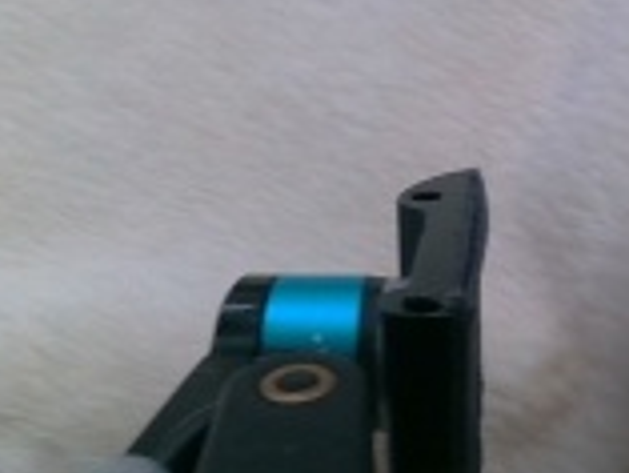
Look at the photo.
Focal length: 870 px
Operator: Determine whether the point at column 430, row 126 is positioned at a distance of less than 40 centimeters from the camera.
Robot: Yep
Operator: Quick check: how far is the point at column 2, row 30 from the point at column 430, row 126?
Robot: 8.6 centimeters
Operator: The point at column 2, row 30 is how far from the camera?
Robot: 18.4 centimeters
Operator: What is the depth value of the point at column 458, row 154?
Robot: 16.3 centimeters
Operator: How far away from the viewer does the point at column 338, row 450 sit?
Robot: 6.5 centimeters
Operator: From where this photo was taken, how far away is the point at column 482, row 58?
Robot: 17.1 centimeters
